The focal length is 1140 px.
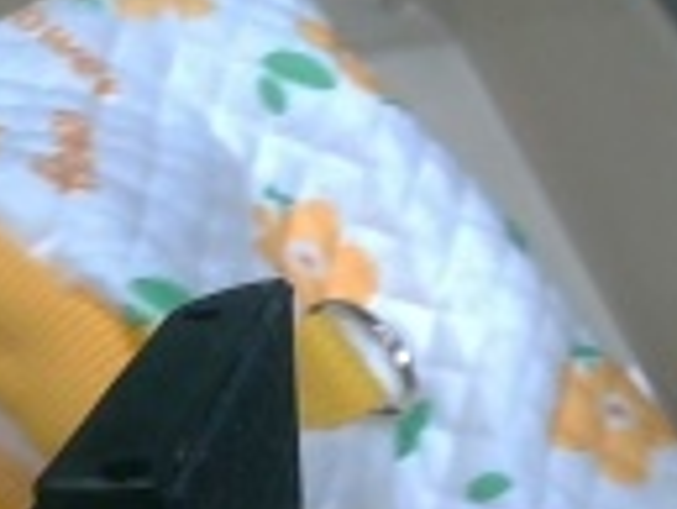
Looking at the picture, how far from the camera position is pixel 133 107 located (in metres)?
0.211

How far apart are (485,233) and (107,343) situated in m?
0.088

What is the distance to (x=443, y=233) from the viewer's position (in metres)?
0.220

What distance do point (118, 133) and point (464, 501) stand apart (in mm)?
85

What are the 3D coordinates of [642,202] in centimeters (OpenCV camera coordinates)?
(6.1, -1.0, 22.2)

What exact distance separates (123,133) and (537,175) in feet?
0.359

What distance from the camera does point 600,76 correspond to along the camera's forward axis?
22.6 cm

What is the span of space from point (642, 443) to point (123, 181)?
0.107 metres

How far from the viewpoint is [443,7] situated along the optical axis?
298 mm

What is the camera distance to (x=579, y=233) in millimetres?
252

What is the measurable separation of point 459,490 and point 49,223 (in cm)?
8.2

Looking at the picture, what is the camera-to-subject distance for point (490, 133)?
0.918 feet

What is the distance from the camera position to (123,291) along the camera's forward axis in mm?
163

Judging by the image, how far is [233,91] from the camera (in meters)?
0.223

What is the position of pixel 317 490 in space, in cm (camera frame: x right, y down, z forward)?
(-0.3, 3.6, 17.3)

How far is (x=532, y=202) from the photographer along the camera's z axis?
0.877 ft

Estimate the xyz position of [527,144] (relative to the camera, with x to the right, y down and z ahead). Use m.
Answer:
(0.046, -0.026, 0.270)
